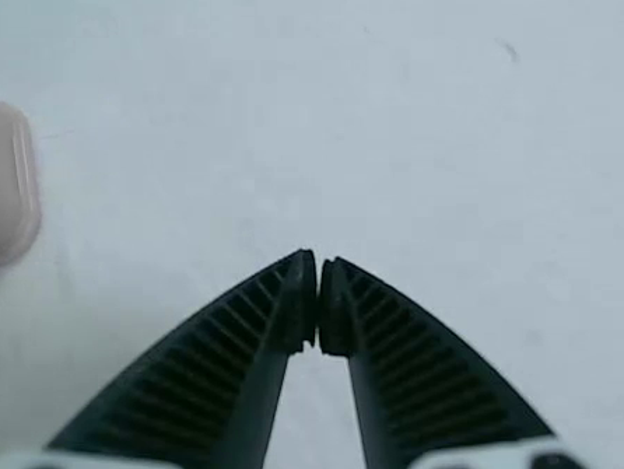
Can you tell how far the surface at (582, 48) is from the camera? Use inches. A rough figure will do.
About 10 inches.
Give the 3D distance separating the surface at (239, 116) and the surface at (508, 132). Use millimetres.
About 110 millimetres.
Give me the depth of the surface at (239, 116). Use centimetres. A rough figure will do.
About 27 centimetres.
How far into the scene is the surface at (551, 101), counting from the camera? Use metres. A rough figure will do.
About 0.25 metres.
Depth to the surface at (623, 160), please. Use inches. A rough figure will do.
About 9 inches.
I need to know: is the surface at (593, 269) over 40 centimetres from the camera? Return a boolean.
False
